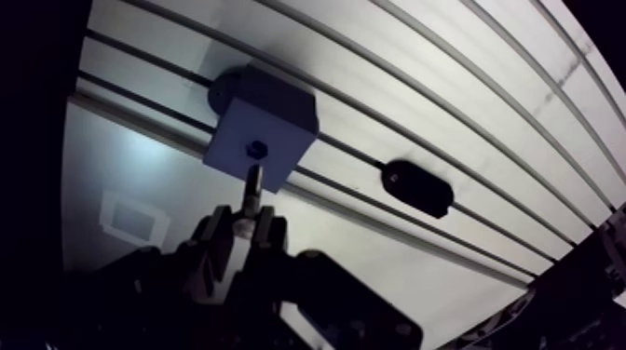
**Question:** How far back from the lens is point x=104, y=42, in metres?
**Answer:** Its depth is about 0.295 metres.

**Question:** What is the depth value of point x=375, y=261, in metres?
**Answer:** Approximately 0.493 metres.

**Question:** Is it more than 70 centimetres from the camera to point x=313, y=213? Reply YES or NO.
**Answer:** NO

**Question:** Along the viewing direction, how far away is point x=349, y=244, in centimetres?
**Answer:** I'd say 46.9 centimetres.

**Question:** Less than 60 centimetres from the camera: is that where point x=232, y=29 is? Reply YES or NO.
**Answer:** YES

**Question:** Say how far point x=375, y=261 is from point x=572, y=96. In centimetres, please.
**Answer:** 34.5 centimetres or so.

